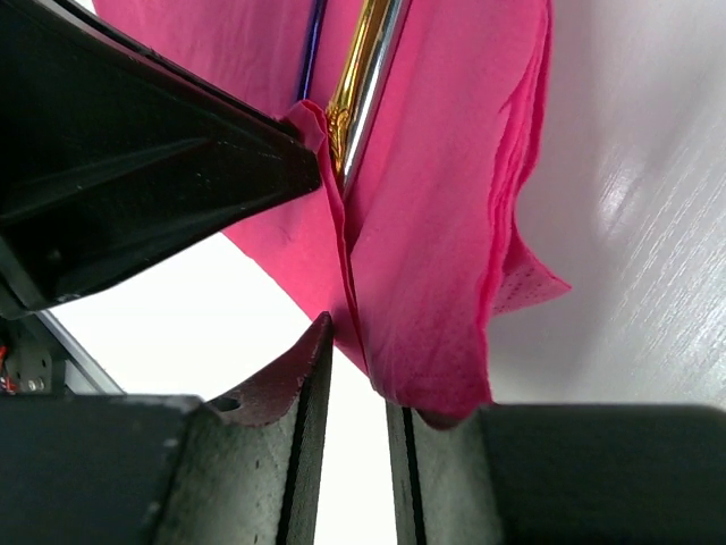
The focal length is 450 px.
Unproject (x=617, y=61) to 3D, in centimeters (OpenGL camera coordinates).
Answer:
(6.0, 5.0, -10.4)

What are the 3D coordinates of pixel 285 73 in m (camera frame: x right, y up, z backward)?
(-0.029, 0.071, -0.159)

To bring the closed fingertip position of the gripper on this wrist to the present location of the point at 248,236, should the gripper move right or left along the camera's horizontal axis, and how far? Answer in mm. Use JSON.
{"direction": "left", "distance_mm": 44}

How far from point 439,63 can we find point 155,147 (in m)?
0.08

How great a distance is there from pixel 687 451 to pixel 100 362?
12.67 inches

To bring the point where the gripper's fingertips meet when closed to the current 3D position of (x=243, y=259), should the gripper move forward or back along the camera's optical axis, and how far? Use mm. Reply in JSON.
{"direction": "forward", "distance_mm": 41}

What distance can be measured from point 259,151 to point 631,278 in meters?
0.10

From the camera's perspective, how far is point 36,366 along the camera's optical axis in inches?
12.92

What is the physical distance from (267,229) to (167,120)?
0.07 meters

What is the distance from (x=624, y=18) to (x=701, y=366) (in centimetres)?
8.4

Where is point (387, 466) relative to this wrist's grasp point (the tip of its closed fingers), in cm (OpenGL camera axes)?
(1.1, -5.6, -1.9)

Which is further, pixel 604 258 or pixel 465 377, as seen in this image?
pixel 604 258

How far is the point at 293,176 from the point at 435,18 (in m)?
0.06

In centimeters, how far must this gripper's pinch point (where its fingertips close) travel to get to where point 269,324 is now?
5.5

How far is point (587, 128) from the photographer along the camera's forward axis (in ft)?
0.36

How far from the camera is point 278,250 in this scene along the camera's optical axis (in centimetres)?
16.8

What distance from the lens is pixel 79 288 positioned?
0.351 feet

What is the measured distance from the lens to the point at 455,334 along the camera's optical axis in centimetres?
9.4

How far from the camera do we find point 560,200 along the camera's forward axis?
0.12m

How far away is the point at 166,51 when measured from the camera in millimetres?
193

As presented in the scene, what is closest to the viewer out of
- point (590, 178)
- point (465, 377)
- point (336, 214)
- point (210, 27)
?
point (465, 377)

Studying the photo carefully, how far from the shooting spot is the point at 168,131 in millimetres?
110

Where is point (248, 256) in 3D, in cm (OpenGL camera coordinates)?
(-4.7, 0.6, -18.1)

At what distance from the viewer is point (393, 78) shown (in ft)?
0.44

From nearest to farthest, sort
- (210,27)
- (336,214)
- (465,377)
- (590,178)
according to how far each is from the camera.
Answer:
(465,377), (590,178), (336,214), (210,27)

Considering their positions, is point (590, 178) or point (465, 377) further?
point (590, 178)
